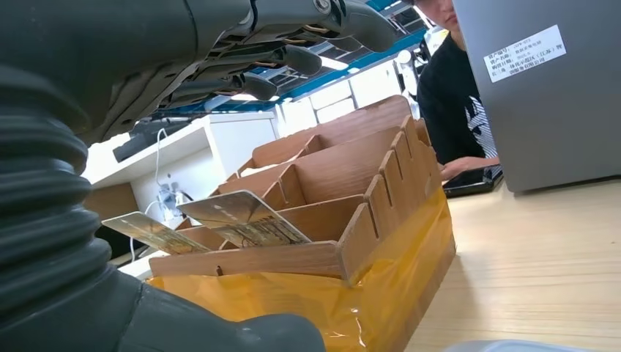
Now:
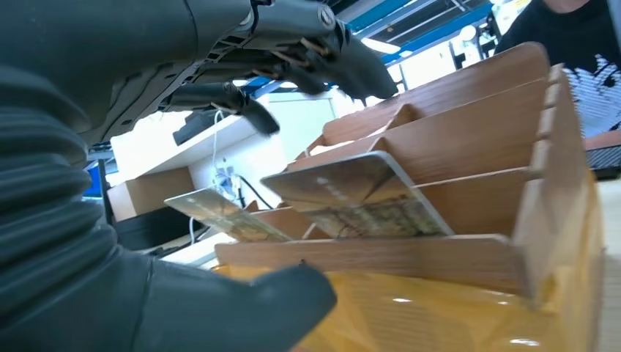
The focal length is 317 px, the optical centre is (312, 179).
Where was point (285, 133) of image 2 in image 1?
[225, 152]
